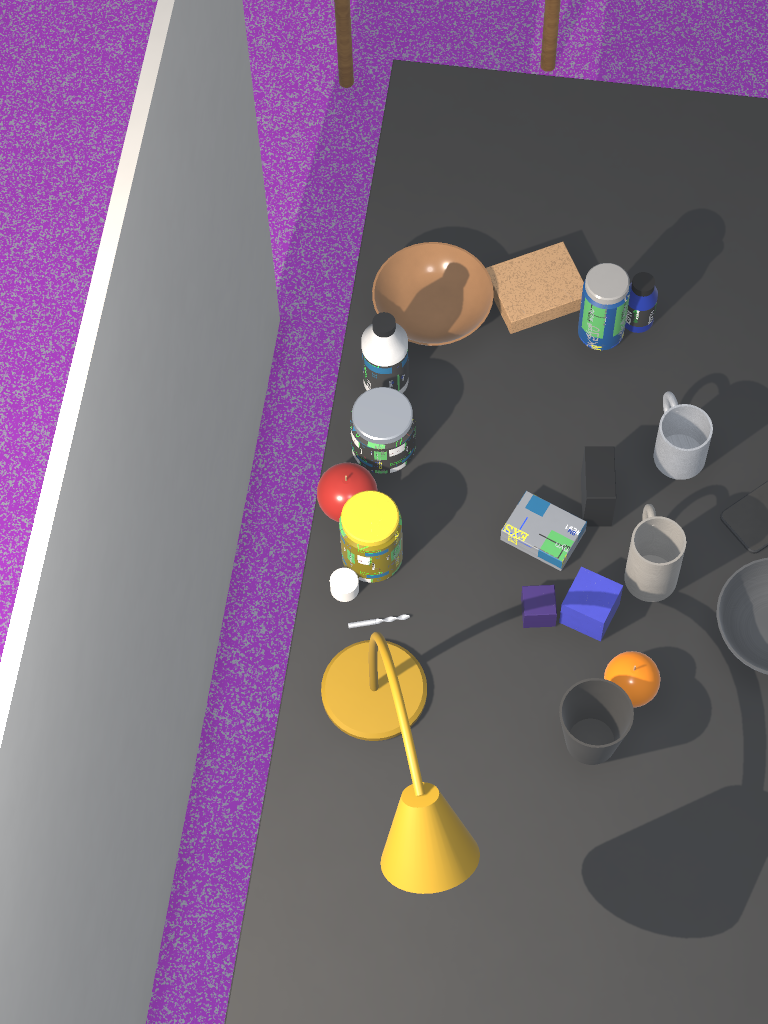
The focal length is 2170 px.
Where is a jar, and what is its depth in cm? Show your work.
Location: (371, 536)
Edge pixels: (340, 537), (401, 534)
Size in pixels = √((401 − 340)² + (537 − 534)²) = 61 px
Real size ≈ 7.5 cm
Distance from the camera = focal length × real size ÷ size in pixels = 2170 × 7.5 ÷ 61 = 266.8 cm
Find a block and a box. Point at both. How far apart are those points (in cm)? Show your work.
Block: pixel (539, 606), depth ≈ 270.1 cm
Box: pixel (543, 530), depth ≈ 276.0 cm
Gap in the image plane ≈ 9.4 cm
Depth gap = 276.0 − 270.1 = 5.9 cm
Total distance = √(gap in the image plane² + depth gap²) = √(9.4² + 5.9²) = 11.1 cm
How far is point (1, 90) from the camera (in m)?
4.09
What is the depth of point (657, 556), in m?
2.77
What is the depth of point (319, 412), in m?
3.77
